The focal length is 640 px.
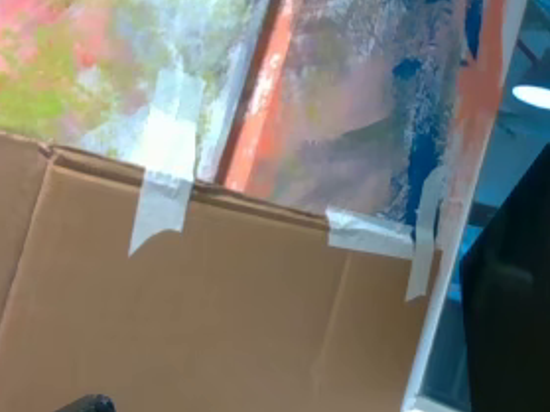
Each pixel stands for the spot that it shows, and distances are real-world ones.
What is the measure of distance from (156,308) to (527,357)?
538 millimetres

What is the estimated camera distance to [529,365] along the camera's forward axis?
86.3 cm

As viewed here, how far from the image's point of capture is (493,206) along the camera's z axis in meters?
0.949

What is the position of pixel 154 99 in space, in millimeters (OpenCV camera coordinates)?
(-99, -92, 590)

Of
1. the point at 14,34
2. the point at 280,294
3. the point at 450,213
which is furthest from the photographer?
the point at 450,213

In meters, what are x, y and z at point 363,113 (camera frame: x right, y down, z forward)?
(0.109, -0.112, 0.774)

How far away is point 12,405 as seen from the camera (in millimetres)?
549

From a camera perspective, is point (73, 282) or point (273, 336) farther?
point (273, 336)

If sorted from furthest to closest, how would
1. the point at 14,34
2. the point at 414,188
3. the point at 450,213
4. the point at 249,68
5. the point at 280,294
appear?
the point at 450,213
the point at 414,188
the point at 280,294
the point at 249,68
the point at 14,34

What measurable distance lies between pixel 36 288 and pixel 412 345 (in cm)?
55.9

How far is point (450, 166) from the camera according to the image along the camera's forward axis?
914mm

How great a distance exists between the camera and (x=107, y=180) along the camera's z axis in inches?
22.29

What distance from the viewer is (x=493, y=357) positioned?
90.3cm

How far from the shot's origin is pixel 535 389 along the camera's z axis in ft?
2.784

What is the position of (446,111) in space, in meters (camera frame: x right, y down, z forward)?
(0.244, -0.136, 0.888)

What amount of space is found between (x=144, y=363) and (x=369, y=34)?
0.435 meters

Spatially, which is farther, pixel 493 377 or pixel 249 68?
pixel 493 377

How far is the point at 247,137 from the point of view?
66.5 centimetres

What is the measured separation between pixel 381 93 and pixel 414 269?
0.263 meters

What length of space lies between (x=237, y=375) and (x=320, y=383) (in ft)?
0.463

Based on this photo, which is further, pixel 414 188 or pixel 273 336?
pixel 414 188

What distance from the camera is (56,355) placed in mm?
566

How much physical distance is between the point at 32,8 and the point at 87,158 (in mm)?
116
